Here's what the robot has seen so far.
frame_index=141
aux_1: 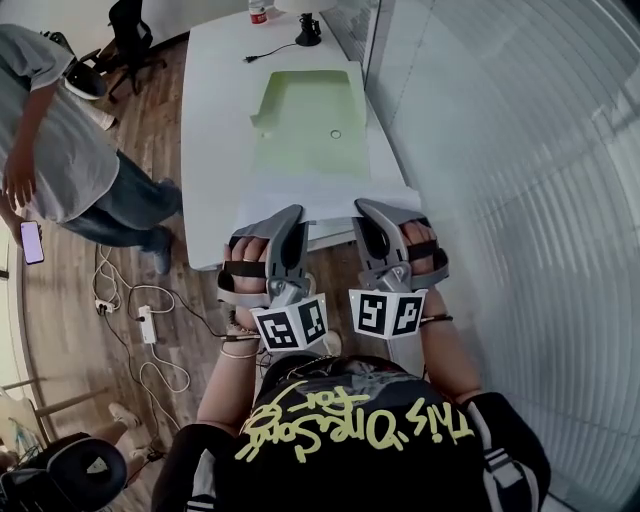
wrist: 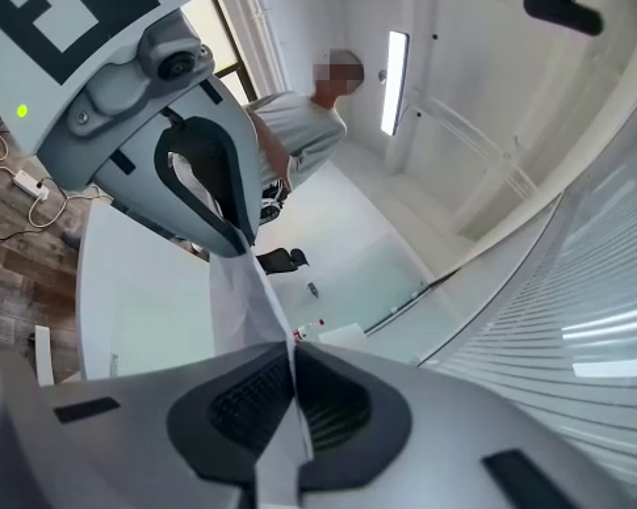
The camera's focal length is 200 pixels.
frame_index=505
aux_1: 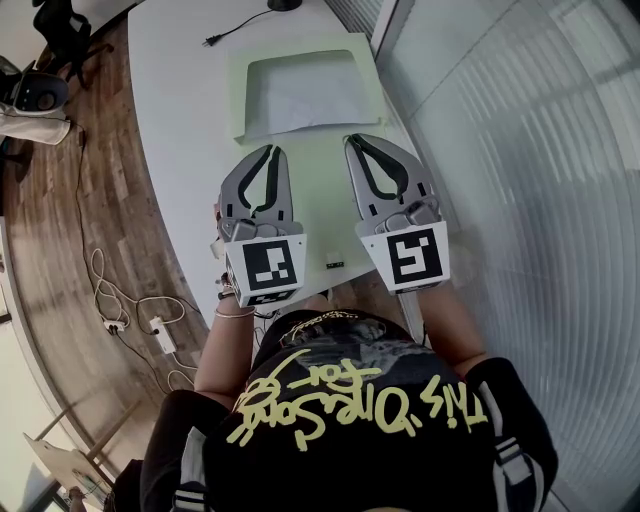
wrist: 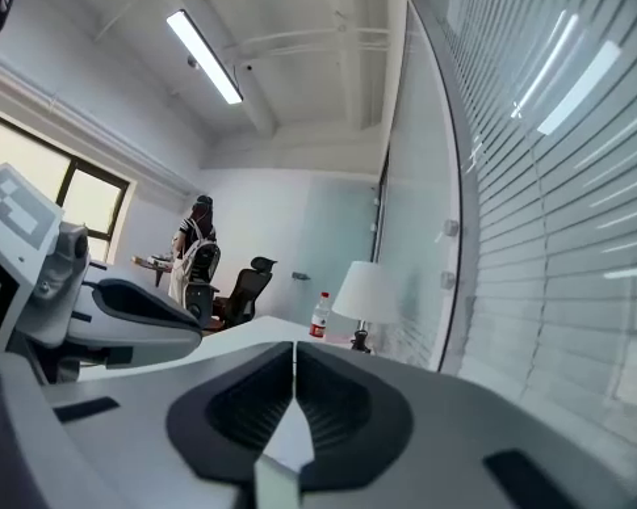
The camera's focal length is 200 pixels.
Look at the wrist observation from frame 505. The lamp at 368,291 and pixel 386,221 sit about 834 mm from each other.
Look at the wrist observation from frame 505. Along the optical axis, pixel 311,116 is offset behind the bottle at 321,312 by 1405 mm.
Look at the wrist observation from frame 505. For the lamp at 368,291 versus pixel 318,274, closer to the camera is the lamp at 368,291.
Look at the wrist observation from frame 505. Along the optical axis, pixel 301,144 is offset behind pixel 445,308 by 2013 mm.
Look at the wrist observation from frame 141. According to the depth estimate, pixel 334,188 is 2638 mm from the camera.
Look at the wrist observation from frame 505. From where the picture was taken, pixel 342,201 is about 2048 mm away.
